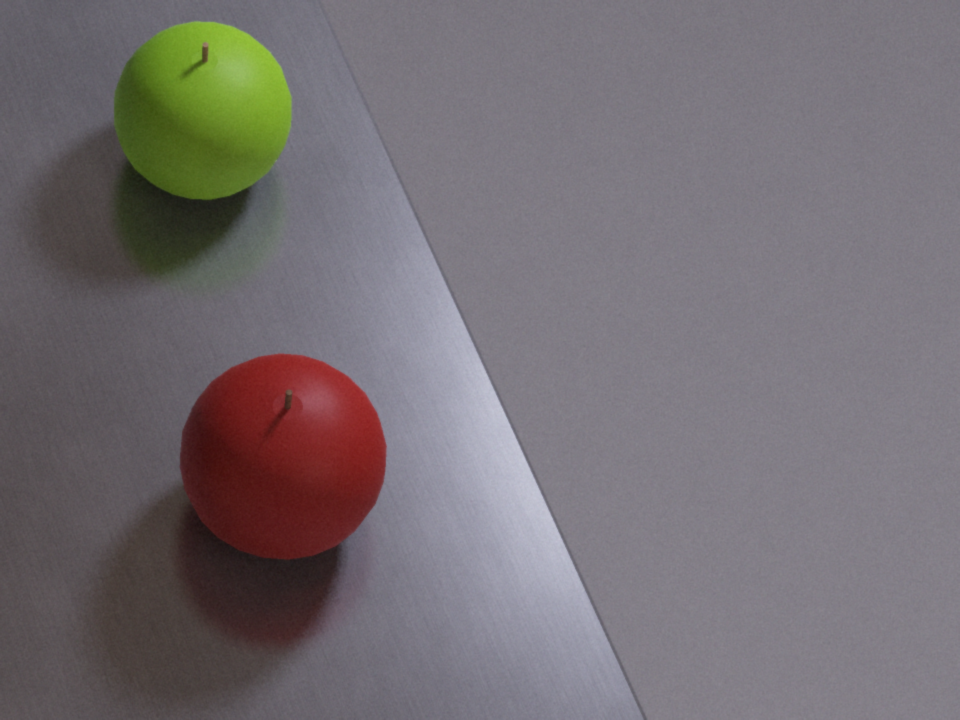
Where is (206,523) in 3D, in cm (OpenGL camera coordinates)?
(-10.4, -6.2, -122.6)

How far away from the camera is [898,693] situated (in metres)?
2.158

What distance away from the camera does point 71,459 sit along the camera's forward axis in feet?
4.157

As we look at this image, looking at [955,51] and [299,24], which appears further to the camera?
[955,51]

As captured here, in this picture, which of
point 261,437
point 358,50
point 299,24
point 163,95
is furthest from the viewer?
point 358,50

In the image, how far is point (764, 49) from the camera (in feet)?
8.019

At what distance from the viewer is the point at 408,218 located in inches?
52.95

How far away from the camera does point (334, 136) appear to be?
1364mm

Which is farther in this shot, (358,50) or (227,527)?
(358,50)

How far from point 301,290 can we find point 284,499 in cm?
14.6

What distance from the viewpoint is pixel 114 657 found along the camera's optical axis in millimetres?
1222

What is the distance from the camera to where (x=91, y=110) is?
1.359m

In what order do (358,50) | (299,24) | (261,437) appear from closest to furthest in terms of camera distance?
(261,437) < (299,24) < (358,50)

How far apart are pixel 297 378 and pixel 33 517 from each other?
4.87 inches

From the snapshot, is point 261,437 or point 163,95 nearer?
point 261,437

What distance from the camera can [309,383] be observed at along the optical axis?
1.213 metres

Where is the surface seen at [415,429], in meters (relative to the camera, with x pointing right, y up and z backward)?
(-0.026, -0.028, -1.290)

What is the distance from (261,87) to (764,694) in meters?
0.953

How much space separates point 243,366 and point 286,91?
0.145 m

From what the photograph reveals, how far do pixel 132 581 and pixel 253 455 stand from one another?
0.082 meters

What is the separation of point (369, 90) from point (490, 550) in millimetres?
1160

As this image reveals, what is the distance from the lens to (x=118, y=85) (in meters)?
1.312

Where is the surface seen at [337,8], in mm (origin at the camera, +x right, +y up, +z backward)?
(-107, 264, -2426)
